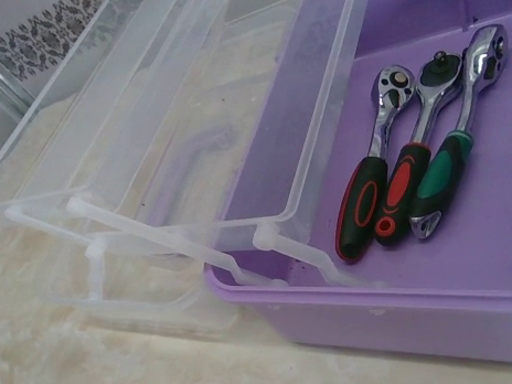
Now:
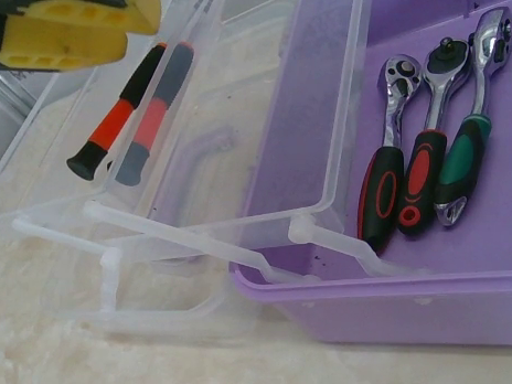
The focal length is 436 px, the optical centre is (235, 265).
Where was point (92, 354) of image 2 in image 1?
[89, 357]
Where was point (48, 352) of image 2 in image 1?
[44, 354]
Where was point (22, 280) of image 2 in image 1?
[20, 282]
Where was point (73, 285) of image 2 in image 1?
[71, 287]
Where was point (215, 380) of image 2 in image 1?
out of view
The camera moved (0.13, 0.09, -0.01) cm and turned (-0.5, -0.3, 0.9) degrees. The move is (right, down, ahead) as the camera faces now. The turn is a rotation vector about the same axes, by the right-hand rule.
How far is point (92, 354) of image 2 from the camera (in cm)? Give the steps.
In image 1: (89, 357)
Lens distortion: small
Without the rotation = (89, 357) rotated by (0.5, 0.3, -0.9) degrees = (93, 355)
Disparity in x = 93 − 92 = 1 px, too small to triangulate
Depth by eye ≈ 32.9 cm
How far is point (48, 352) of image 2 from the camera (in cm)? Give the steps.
In image 1: (44, 354)
Lens distortion: small
Without the rotation = (44, 354) rotated by (0.5, 0.3, -0.9) degrees = (48, 353)
Disparity in y = 353 − 352 = 1 px, too small to triangulate
Depth by eye ≈ 35.8 cm
